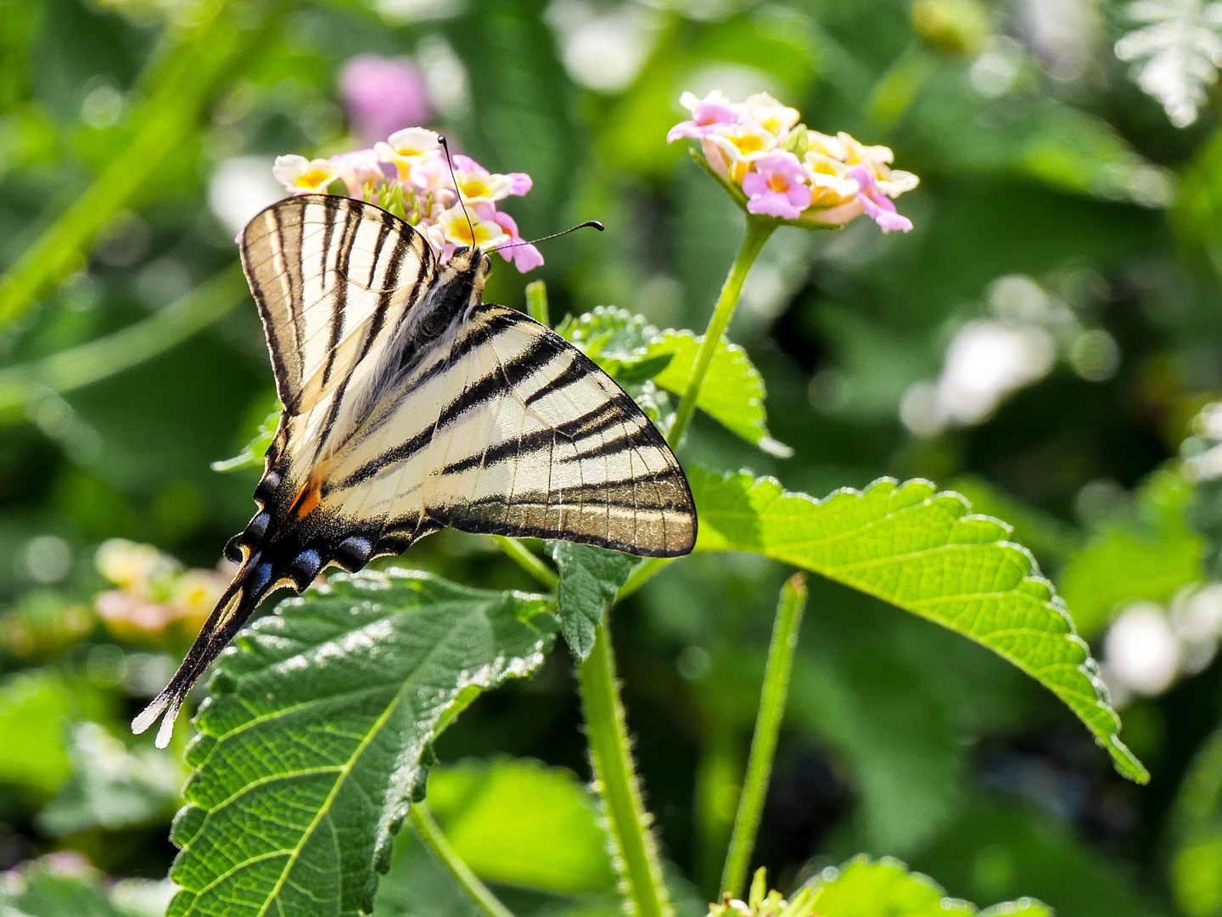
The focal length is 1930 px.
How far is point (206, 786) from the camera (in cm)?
21.0
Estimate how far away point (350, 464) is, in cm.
23.3
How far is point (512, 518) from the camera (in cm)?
21.3
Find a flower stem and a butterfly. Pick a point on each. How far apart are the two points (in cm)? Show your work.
Flower stem: at (765, 733), depth ≈ 23.3 cm
Butterfly: at (421, 419), depth ≈ 22.9 cm
Gap across the image ≈ 5.6 cm
Depth gap = 23.3 - 22.9 = 0.4 cm
Distance = √(gap across the image² + depth gap²) = √(5.6² + 0.4²) = 5.6 cm
